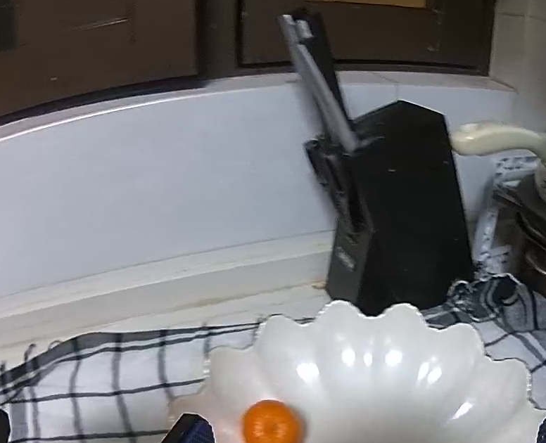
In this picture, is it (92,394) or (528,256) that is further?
(528,256)

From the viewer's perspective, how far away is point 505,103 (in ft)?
1.72

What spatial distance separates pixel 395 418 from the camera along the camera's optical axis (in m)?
0.34

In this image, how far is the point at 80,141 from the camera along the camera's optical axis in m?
0.44

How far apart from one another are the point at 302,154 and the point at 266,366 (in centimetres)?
24.7

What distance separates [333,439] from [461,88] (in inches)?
17.51

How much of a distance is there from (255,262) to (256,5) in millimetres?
314

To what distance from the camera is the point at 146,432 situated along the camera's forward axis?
1.173 feet

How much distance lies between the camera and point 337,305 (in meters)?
0.39

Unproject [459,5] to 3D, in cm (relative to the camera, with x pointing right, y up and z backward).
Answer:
(23.9, 31.8, -52.1)

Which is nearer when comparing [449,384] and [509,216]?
[449,384]

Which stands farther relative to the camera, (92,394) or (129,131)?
(129,131)

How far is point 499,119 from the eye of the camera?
0.53m

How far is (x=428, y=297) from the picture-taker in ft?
1.53

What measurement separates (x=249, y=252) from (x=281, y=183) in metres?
0.09

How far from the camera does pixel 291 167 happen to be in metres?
0.51

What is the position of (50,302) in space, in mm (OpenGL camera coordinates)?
(-284, -86, -489)

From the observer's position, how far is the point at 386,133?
389 mm

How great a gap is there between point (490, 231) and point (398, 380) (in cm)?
27.0

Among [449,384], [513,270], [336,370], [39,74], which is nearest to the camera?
[449,384]

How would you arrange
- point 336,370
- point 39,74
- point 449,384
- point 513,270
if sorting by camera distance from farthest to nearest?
point 513,270 → point 39,74 → point 336,370 → point 449,384

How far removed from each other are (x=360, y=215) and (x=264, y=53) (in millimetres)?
239

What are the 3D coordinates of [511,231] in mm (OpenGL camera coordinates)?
(303, -6, -498)
